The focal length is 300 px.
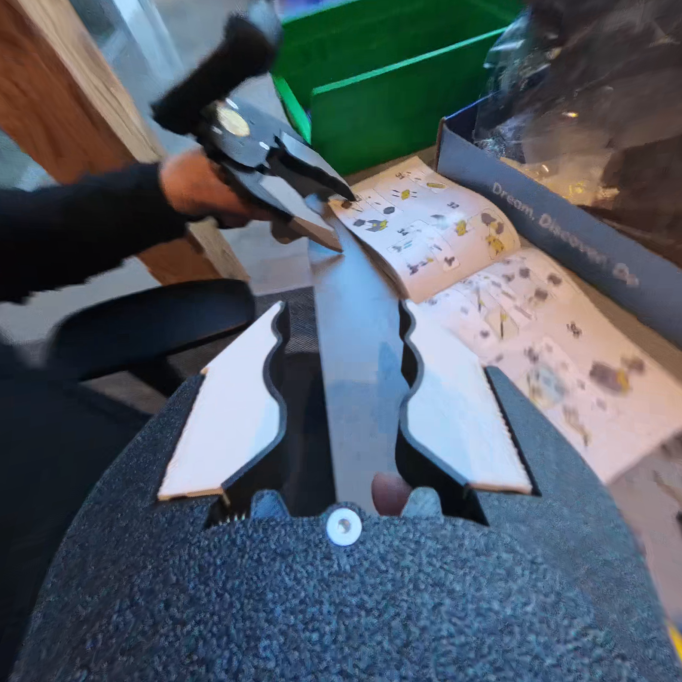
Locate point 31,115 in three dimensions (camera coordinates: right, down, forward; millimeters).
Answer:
(-546, -401, 540)

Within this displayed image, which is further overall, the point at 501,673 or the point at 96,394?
the point at 96,394

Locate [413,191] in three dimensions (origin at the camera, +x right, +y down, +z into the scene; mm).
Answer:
(84, -171, 337)

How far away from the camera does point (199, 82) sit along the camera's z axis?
21.6cm

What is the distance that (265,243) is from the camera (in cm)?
130.6

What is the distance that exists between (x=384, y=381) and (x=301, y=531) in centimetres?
20.6

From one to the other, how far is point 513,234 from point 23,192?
47.4 centimetres

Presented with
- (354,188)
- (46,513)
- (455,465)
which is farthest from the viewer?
(354,188)

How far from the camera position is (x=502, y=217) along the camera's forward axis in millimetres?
289

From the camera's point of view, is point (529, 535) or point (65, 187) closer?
point (529, 535)

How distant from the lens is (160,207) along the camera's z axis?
30.1 centimetres

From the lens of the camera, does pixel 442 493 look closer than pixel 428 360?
Yes

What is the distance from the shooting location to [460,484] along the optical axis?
0.205ft

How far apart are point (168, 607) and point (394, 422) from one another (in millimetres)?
206

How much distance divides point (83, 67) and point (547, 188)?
781mm

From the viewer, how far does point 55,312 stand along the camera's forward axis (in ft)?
4.49

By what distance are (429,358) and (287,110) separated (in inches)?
16.82

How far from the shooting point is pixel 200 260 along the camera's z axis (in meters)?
0.89

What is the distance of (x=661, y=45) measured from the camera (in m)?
0.21

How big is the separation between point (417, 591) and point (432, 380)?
0.174 feet

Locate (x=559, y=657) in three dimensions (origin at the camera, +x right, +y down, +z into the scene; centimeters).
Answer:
(2.8, 4.1, 3.9)

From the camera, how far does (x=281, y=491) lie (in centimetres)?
30.4

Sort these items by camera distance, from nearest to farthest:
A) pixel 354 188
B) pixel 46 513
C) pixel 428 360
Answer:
pixel 428 360 → pixel 46 513 → pixel 354 188
